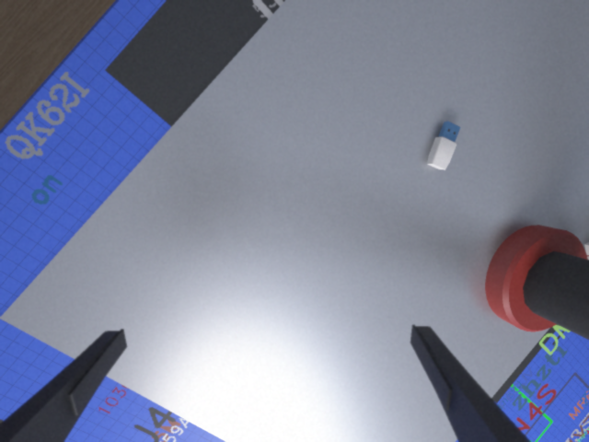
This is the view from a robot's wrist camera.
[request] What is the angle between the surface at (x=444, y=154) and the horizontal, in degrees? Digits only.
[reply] 0
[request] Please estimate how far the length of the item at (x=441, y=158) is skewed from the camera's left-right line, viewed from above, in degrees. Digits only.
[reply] 70
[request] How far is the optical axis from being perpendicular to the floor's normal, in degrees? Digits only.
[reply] 72
